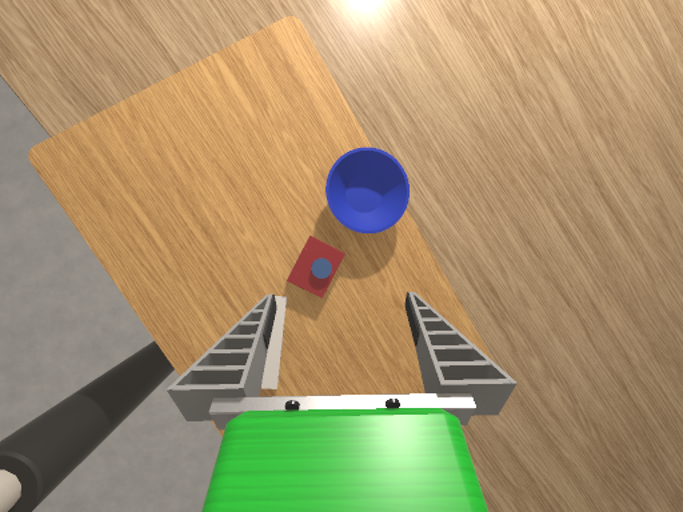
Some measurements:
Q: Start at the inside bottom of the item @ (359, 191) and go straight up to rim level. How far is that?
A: 3 cm
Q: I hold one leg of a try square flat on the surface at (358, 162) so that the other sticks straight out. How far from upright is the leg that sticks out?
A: 47 degrees
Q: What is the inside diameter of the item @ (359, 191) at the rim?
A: 10 cm
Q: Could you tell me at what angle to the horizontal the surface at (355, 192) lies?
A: 0 degrees
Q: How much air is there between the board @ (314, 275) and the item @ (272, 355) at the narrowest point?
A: 2 cm
